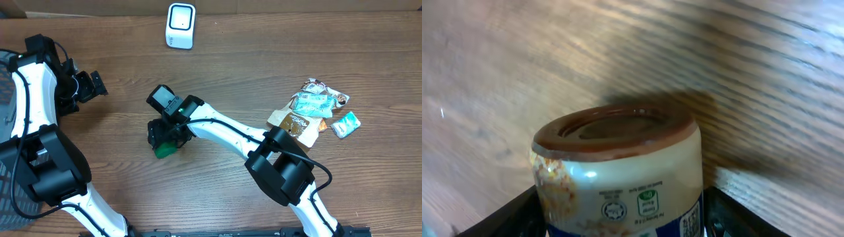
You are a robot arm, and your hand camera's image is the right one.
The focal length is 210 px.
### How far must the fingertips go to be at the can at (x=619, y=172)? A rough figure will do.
0.04 m

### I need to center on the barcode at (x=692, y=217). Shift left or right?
right

